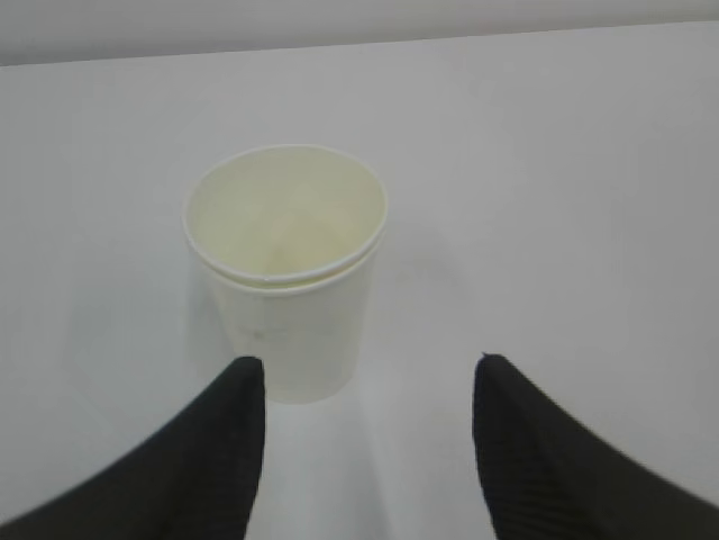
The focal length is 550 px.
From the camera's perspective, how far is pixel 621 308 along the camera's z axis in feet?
0.876

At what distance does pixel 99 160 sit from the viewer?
13.80 inches

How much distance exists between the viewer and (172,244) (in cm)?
29.5

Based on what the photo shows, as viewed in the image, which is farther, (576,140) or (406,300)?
(576,140)

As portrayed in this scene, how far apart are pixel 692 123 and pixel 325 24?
30.9cm

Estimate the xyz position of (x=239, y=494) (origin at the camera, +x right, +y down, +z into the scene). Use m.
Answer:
(-0.021, 0.044, 0.100)

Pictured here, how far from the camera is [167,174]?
1.120 feet

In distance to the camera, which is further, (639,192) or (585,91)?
(585,91)

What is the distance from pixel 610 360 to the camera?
0.803 ft

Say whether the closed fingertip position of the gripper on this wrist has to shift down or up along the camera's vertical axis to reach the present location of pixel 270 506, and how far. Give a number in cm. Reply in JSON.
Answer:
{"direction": "down", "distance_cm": 5.8}

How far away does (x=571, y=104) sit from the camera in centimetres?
41.6

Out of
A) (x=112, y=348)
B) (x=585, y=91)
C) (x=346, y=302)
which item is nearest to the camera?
(x=346, y=302)

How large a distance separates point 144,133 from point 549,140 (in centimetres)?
27.5

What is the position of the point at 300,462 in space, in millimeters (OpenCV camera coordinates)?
(-22, 79, 208)

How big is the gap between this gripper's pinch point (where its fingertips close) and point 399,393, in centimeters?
11.5

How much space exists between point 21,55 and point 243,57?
18.7 centimetres

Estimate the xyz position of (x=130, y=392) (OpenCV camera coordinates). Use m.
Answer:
(-0.094, 0.058, 0.229)

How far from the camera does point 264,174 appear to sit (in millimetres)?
214

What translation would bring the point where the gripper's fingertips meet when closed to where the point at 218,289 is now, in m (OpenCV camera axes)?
(-0.048, -0.019, 0.058)

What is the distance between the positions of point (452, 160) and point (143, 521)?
0.320m

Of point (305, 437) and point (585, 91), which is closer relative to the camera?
point (305, 437)

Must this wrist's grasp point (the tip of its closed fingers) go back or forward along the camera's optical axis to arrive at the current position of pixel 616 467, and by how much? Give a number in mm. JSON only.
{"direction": "back", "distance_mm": 44}

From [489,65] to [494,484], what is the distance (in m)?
0.417

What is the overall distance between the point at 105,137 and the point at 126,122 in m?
0.023

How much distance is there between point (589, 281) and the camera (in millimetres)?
280

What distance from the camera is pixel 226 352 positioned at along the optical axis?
0.244 m

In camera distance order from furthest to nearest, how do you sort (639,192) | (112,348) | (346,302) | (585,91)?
1. (585,91)
2. (639,192)
3. (112,348)
4. (346,302)
